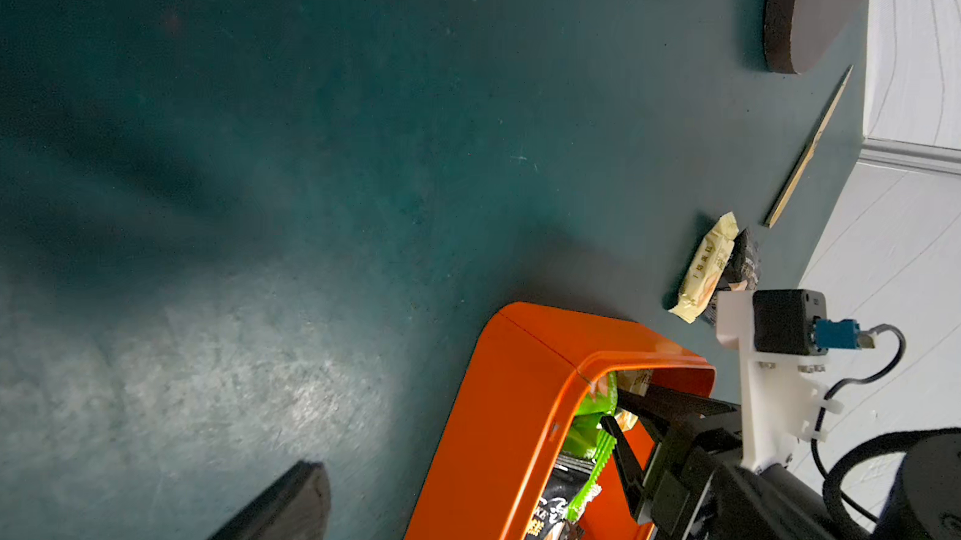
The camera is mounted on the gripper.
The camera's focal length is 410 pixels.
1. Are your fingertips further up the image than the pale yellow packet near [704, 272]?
no
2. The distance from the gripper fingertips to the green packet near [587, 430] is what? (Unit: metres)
0.169 m
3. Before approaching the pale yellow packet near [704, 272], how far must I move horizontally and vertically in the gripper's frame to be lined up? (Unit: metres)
right 0.146 m, then down 0.070 m
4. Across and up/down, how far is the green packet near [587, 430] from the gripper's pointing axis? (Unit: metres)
right 0.040 m, then down 0.114 m
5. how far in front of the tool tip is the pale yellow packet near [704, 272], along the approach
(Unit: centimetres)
22.8 cm
